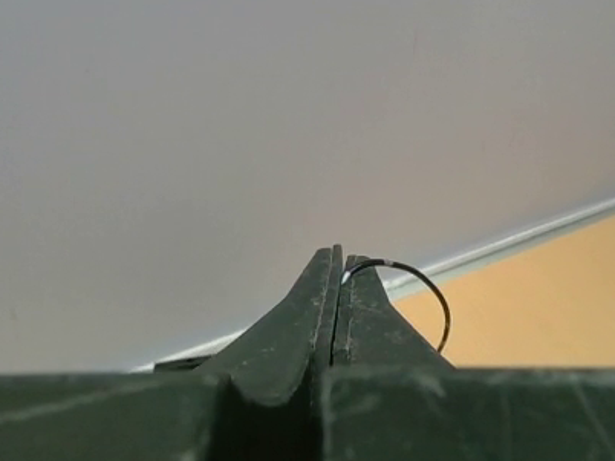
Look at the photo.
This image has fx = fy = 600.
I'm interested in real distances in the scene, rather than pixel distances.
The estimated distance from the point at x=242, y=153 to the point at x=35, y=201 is nineteen centimetres.
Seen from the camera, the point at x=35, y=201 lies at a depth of fifty-five centimetres.
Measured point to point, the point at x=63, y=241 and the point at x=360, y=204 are thirty-two centimetres apart.
